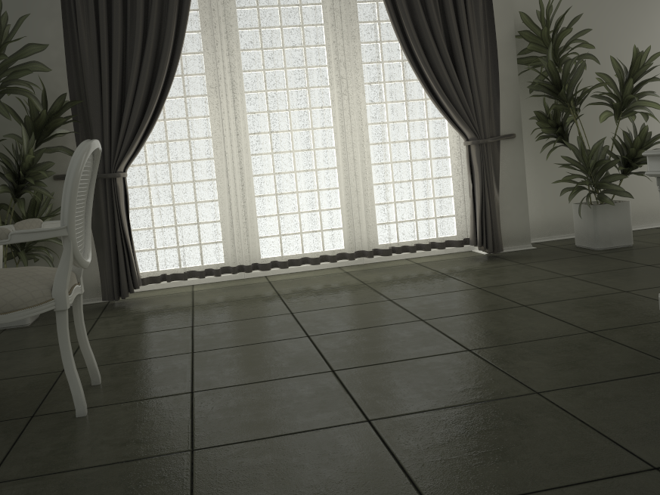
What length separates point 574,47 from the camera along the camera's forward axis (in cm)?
540

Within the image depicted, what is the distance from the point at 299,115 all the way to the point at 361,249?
3.87 feet

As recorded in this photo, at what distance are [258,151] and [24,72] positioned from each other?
5.67 ft

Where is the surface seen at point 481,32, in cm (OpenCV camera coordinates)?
(118, -167, 512)

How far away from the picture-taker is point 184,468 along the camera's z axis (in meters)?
2.06

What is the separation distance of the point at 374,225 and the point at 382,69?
124 centimetres

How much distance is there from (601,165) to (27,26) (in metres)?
4.43

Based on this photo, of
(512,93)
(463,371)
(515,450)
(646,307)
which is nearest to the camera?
(515,450)

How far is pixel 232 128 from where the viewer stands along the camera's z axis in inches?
198

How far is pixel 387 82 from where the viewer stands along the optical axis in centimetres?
523

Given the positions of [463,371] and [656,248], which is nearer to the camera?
[463,371]

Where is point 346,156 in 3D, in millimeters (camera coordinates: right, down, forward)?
(129, -713, 5168)

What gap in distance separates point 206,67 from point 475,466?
3.86m

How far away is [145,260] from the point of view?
16.3 feet

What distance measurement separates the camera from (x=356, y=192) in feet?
17.4

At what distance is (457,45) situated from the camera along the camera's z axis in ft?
16.6

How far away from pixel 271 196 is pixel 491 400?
310 centimetres

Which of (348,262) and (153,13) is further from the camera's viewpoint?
(348,262)

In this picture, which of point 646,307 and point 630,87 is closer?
point 646,307

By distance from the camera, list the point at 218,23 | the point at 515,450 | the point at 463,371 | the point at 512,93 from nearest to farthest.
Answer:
1. the point at 515,450
2. the point at 463,371
3. the point at 218,23
4. the point at 512,93

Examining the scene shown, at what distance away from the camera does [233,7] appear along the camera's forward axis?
16.2 ft

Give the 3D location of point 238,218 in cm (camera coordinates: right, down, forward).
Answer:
(-70, -23, 512)

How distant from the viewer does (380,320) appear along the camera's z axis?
144 inches
